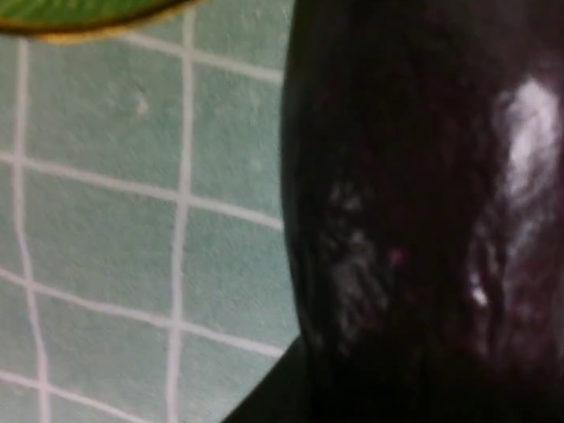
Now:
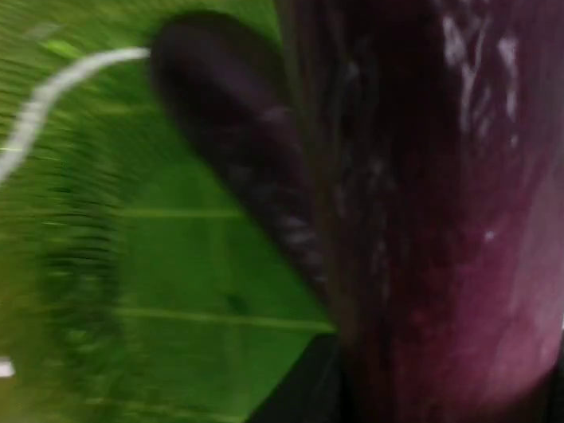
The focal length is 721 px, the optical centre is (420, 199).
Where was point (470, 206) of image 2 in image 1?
moved
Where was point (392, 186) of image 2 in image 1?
moved
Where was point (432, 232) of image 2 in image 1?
moved
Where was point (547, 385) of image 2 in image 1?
on the gripper
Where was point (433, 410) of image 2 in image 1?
moved
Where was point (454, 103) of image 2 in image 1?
moved
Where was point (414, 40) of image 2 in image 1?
moved
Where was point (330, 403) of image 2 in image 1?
on the gripper
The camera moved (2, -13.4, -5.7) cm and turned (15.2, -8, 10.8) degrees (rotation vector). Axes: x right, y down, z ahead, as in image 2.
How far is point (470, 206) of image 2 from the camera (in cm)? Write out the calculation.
Match in image 1: it moved, so can't triangulate
Depth ≈ 8.0 cm
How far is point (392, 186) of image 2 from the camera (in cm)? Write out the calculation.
Match in image 1: it moved, so can't triangulate
Depth ≈ 8.0 cm
